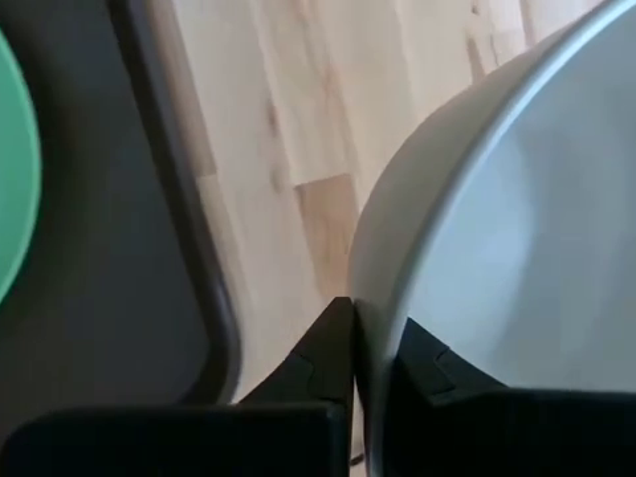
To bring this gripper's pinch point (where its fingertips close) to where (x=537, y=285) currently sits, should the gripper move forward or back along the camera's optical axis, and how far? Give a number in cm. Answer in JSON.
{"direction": "forward", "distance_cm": 4.1}

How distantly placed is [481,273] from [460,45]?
19.4cm

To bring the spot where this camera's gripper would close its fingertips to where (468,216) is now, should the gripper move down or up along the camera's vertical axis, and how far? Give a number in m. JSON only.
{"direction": "up", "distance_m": 0.025}

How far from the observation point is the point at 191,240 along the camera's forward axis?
238mm

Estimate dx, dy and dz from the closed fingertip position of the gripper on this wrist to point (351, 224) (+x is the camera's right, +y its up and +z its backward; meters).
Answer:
(0.011, 0.027, -0.162)

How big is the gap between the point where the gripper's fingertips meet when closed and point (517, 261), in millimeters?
69

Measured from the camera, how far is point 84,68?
232mm

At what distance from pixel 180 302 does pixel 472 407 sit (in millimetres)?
229

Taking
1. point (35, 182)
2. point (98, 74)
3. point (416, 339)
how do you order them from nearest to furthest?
1. point (416, 339)
2. point (35, 182)
3. point (98, 74)

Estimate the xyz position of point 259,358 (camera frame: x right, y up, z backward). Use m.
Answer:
(-0.037, -0.074, -0.266)

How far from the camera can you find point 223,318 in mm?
243

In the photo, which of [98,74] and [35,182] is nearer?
[35,182]

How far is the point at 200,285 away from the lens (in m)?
0.24

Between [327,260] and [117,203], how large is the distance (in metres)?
0.13

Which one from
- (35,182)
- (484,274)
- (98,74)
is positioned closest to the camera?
(484,274)

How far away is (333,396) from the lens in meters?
0.06

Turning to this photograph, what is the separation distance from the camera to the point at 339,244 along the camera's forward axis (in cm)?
27.1

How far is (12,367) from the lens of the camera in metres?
0.24

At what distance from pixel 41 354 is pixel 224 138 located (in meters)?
0.16

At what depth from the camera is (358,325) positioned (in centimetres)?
8.9

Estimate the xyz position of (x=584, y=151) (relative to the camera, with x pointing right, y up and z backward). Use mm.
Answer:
(83, 27, -133)

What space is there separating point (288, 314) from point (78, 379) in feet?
0.41

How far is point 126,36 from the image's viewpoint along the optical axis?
0.22 metres

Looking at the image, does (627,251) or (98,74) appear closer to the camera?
(627,251)

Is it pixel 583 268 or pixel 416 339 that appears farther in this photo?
pixel 583 268

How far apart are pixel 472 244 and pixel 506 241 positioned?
0.046 feet

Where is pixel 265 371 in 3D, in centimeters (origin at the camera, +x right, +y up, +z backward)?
(-3.3, -8.3, -26.8)
